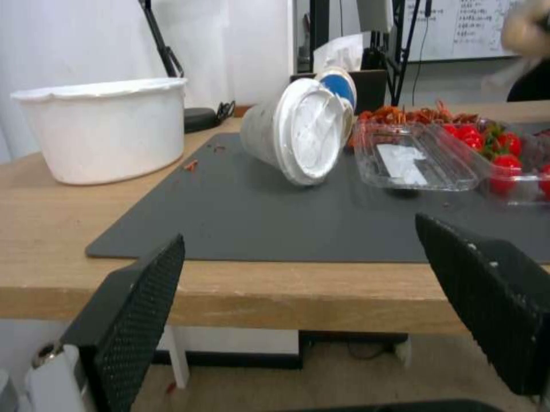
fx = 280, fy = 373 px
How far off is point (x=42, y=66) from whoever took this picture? 824 millimeters
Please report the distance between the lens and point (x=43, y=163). 490 millimeters
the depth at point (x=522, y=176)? 240 millimeters
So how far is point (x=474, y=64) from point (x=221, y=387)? 2878 millimeters
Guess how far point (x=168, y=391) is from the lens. 1050 millimeters
